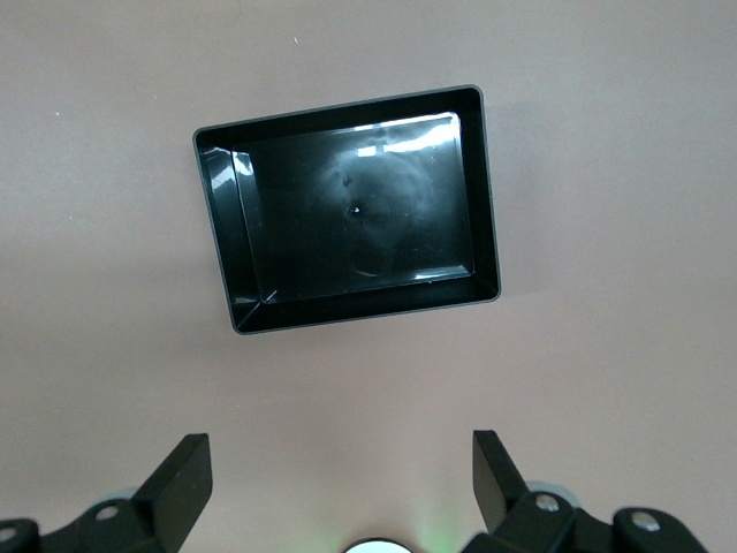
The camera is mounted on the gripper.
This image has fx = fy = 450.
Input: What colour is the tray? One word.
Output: Black
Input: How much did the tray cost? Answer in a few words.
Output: Can't tell from the photo.
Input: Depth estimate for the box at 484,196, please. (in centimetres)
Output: 53.3
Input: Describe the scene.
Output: A shiny, empty rectangular tray sits slightly tilted on a plain, pale surface. Two dark gripper fingers reach in from the bottom corners, with a bright round spot between them at the bottom edge.
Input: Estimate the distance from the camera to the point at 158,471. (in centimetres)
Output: 12.3
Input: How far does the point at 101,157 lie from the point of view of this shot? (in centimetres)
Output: 60.0
